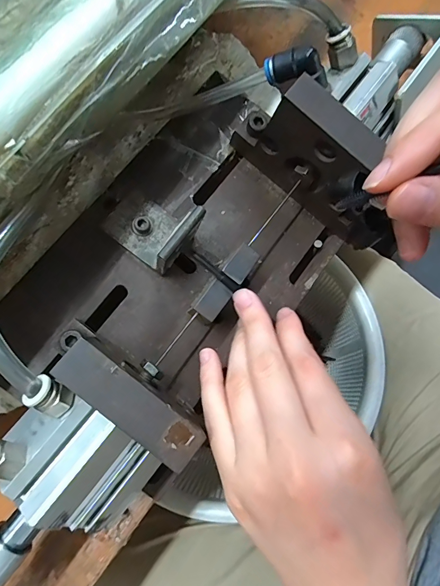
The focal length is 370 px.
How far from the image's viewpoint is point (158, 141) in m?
0.244

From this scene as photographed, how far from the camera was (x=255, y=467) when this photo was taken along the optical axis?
15.3cm

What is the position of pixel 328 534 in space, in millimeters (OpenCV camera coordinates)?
(42, 93, 141)

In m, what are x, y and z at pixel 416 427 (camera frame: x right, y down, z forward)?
(0.204, 0.139, 0.379)

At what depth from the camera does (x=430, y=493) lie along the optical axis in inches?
12.80

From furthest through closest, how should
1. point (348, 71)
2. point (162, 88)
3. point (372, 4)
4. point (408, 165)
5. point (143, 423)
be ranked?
1. point (372, 4)
2. point (162, 88)
3. point (348, 71)
4. point (143, 423)
5. point (408, 165)

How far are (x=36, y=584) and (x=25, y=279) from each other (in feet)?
0.618

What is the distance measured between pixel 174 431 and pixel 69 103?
15.0cm

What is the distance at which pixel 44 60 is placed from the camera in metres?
0.149

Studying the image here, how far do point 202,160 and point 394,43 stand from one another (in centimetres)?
15.3

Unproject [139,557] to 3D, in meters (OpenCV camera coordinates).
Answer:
(-0.083, 0.273, 0.377)

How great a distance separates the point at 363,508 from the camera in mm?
140

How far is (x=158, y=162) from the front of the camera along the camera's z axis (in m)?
0.243

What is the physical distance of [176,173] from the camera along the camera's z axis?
24.4cm

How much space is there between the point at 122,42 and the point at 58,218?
118 mm

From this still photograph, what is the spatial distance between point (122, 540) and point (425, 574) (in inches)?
8.87

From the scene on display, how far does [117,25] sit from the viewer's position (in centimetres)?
16.1

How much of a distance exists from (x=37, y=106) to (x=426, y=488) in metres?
0.407

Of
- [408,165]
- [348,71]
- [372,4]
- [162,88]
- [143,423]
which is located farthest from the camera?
[372,4]

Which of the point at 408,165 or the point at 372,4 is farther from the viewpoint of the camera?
the point at 372,4

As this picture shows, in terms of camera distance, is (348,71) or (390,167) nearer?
(390,167)

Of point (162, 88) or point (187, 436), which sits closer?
point (187, 436)

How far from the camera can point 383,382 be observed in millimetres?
414
